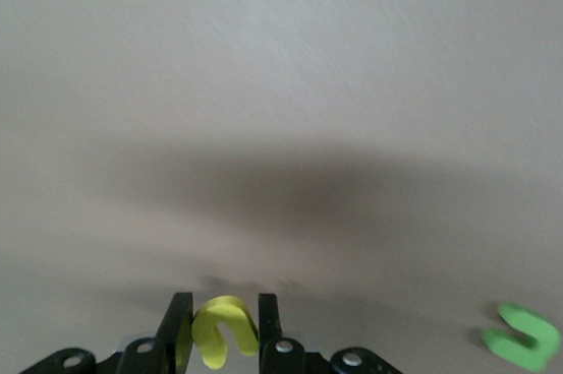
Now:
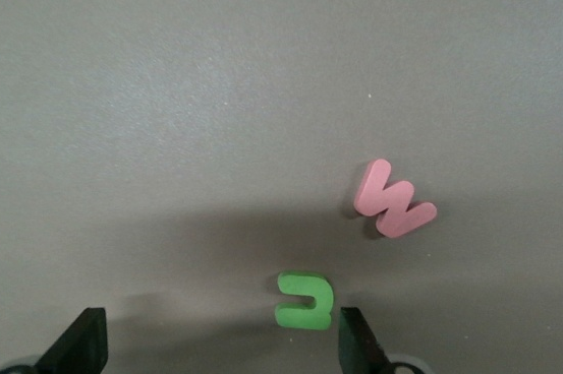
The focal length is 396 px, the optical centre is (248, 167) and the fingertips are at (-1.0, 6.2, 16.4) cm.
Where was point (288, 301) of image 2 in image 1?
[499, 329]
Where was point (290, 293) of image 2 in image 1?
[516, 327]
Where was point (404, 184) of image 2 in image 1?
out of view
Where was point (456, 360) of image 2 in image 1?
out of view
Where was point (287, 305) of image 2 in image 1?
[504, 335]
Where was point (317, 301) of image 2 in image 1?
[539, 345]
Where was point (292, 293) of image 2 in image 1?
[518, 328]
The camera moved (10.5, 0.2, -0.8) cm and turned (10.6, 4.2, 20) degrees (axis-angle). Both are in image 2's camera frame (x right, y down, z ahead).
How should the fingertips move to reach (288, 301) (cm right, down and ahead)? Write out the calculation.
Match in image 1: (499, 329)
Lens distortion: small
Corrected for the turn = (499, 329) rotated by (-10.6, -4.2, -20) degrees = (530, 313)
Disparity in x = 530 - 288 = 242 px
Pixels from centre = 530 - 248 = 282 px
Depth = (focal length * move right - pixels from centre * move ahead) / disparity = (396 * 10.5 - 282 * (-0.8)) / 242 = (4158 - (-225.6)) / 242 = 4383.6 / 242 = 18.1 cm
Right of the camera = (x - centre x) * depth / focal length = (288 - 248) * 18.1 / 396 = 1.8 cm
Down from the camera = (y - centre y) * depth / focal length = (301 - 167) * 18.1 / 396 = 6.1 cm
From the fingertips = (right, down, depth) - fingertips = (1.8, 6.1, 18.1) - (-1.0, 6.2, 16.4) = (2.8, -0.1, 1.7) cm
Between the fingers? no
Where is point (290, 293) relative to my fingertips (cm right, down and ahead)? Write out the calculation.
Match in image 1: (516, 327)
Lens distortion: small
Corrected for the turn = (516, 327) rotated by (-10.6, -4.2, -20) degrees = (544, 304)
Disparity in x = 544 - 290 = 254 px
Pixels from centre = 544 - 248 = 296 px
Depth = (focal length * move right - pixels from centre * move ahead) / disparity = (396 * 10.5 - 296 * (-0.8)) / 254 = (4158 - (-236.8)) / 254 = 4394.8 / 254 = 17.3 cm
Right of the camera = (x - centre x) * depth / focal length = (290 - 248) * 17.3 / 396 = 1.8 cm
Down from the camera = (y - centre y) * depth / focal length = (293 - 167) * 17.3 / 396 = 5.5 cm
From the fingertips = (right, down, depth) - fingertips = (1.8, 5.5, 17.3) - (-1.0, 6.2, 16.4) = (2.8, -0.7, 0.9) cm
Between the fingers? maybe
